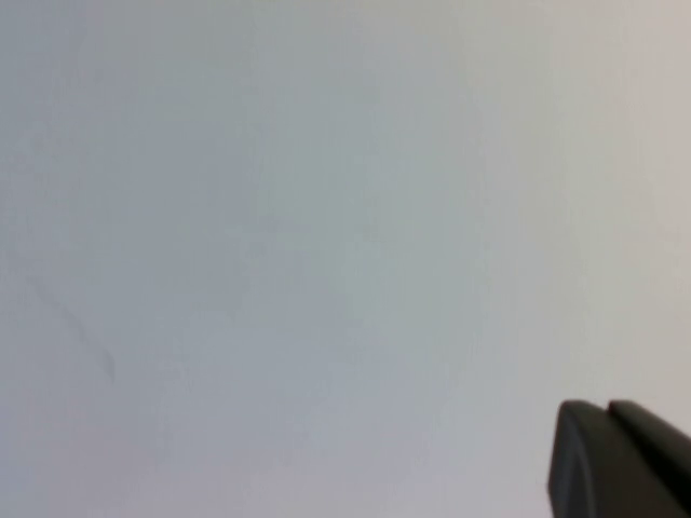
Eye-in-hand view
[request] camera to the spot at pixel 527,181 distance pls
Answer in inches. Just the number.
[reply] 13
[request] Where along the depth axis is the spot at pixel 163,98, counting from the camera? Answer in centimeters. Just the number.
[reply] 30
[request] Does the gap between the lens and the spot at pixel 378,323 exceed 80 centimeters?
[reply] no
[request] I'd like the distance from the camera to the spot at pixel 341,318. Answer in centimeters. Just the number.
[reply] 32
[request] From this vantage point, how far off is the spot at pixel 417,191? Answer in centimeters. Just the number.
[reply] 32
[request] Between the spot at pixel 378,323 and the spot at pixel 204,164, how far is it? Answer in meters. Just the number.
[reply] 0.11
